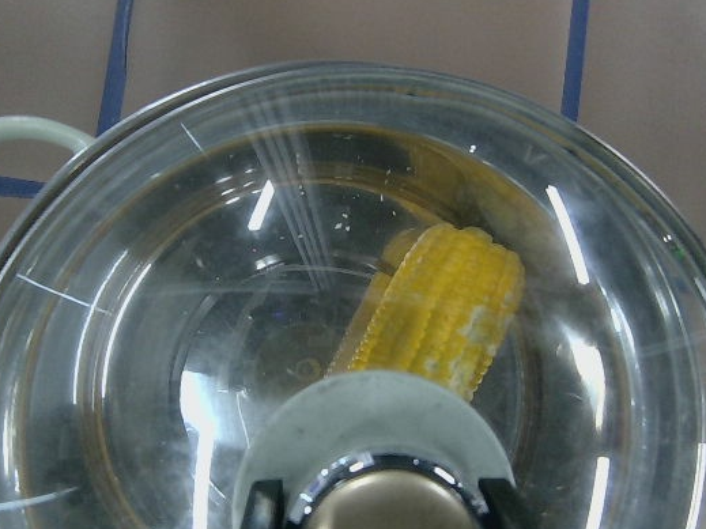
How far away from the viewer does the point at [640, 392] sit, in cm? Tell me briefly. The camera sees the point at [640, 392] at a depth of 21.8 centimetres.
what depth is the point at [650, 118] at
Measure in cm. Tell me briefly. The distance from the camera to the point at [650, 118] is 36.6 centimetres.
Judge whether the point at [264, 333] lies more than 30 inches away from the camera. No
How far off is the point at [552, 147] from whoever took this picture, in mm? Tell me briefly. Along the camera's viewing axis, the point at [552, 147] is 204 millimetres out.
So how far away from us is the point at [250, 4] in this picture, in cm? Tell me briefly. Measured from the camera, the point at [250, 4] is 33.6 centimetres away.
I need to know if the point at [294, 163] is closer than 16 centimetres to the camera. No
